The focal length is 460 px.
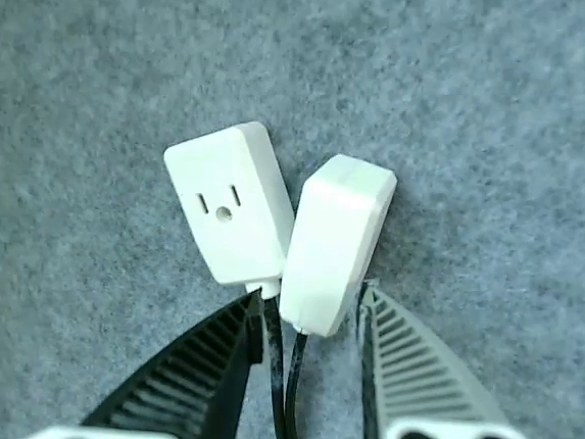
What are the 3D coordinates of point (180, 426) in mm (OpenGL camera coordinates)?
(-20, -37, -81)

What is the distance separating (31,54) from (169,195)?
0.075 metres

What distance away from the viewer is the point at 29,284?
218 millimetres

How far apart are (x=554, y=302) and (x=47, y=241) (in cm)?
19.9

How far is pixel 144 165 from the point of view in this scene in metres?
0.173

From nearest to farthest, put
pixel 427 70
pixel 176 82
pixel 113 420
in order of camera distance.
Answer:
1. pixel 113 420
2. pixel 427 70
3. pixel 176 82

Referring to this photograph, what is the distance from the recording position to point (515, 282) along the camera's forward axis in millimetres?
139

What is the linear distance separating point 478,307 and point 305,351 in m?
0.065

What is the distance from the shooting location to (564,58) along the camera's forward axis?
117mm

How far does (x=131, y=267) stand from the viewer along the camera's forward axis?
0.192 m

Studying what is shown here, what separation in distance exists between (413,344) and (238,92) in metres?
0.095

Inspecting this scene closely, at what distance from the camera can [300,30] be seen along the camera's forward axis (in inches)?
5.40

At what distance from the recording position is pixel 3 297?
0.228 metres

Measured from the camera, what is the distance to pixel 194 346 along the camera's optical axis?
10.2cm

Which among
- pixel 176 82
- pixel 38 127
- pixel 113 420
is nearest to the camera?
pixel 113 420

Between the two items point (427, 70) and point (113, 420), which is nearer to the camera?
point (113, 420)

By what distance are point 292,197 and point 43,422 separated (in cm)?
20.5

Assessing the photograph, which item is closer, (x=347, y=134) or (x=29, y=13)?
(x=347, y=134)

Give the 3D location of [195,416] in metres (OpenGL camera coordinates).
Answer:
(-0.018, -0.036, -0.084)

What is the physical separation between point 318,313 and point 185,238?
0.067m

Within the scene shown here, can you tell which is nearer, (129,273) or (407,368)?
(407,368)

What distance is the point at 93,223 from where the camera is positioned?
0.627 ft

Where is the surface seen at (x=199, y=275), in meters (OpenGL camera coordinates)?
(-0.037, -0.022, -0.181)
